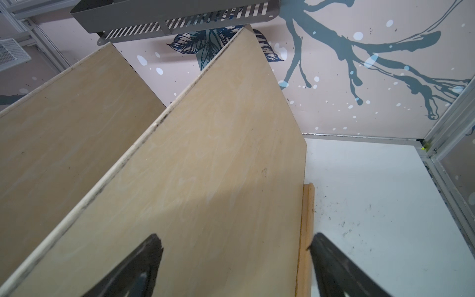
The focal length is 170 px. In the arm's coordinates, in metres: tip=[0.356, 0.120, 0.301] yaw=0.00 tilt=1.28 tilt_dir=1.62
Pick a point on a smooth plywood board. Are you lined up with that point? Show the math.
Smooth plywood board: at (206, 185)
Where the gripper would land if lowered vertically: (256, 287)
Gap right in the image ≈ -0.033 m
Gap up in the image ≈ 0.056 m
Image right, in the arm's axes = (cos(yaw), sin(yaw)) = (cos(0.00), sin(0.00)) = (1.000, 0.000)
Image up, in the arm's axes = (-sin(yaw), cos(yaw)) = (0.000, 1.000)
Move = gap right × image right + gap up × image up = -0.033 × (1.000, 0.000) + 0.056 × (0.000, 1.000) = (-0.033, 0.056) m
New position = tip + move = (0.356, 0.120) + (-0.033, 0.056) = (0.323, 0.176) m
Distance to move = √((-0.033)² + 0.056²) = 0.065 m
Lined up (within 0.02 m)? 0.065 ≥ 0.02, so no
